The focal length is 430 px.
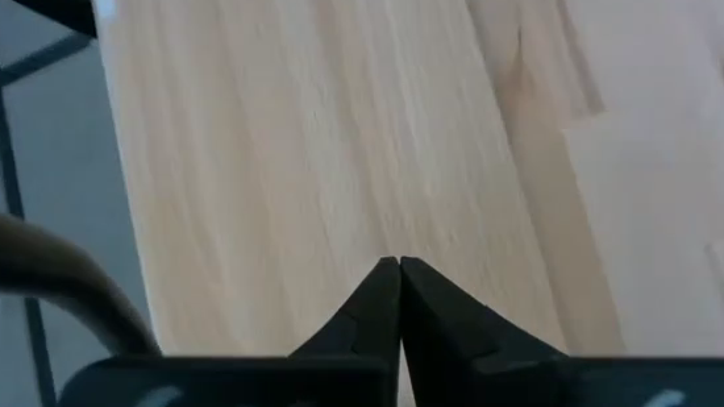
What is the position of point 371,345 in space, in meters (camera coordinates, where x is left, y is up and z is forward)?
(-0.001, -0.021, 0.062)

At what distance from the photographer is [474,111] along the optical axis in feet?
0.572

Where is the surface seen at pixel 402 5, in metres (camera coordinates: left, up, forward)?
(-0.017, 0.086, 0.184)

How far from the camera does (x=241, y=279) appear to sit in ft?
0.682

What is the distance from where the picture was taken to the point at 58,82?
1430 mm

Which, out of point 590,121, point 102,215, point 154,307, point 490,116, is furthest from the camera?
point 102,215

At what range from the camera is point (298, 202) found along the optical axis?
19.9cm

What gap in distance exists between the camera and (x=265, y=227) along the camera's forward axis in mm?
204

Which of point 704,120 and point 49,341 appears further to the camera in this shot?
point 49,341

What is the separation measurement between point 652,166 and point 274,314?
0.188 metres

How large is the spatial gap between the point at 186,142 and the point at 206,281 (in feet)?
0.235

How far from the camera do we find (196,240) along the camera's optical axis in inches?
8.53

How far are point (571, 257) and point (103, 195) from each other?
148.8 centimetres

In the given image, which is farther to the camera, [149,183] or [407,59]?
[149,183]

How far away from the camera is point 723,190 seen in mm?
184

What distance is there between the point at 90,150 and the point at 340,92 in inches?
58.40

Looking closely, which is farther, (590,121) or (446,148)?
(590,121)

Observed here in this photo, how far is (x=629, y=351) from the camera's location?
0.638 ft

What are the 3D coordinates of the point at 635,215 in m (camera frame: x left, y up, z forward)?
(-0.126, -0.005, 0.195)

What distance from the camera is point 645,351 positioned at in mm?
192

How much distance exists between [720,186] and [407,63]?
14.7 centimetres

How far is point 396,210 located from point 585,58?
0.118m

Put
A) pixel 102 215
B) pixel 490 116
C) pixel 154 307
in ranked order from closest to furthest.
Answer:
pixel 490 116
pixel 154 307
pixel 102 215
